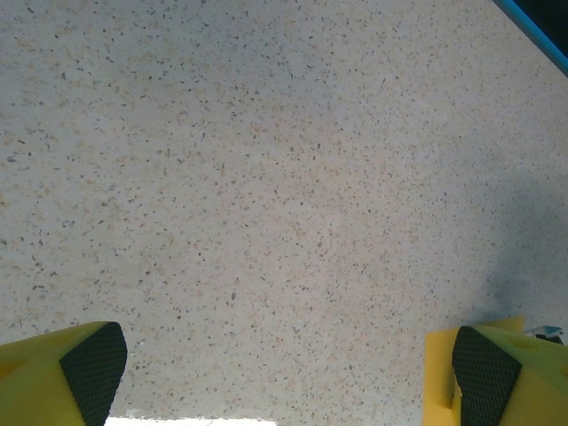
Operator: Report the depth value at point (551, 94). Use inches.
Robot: It's about 19.2 in away.
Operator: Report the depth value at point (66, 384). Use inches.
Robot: It's about 2.8 in away.
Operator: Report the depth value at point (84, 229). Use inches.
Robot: It's about 8.3 in away.
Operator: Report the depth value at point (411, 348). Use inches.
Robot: It's about 13.8 in away.
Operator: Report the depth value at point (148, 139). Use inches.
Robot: It's about 9.0 in away.
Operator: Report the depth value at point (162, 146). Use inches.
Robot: It's about 9.2 in away.
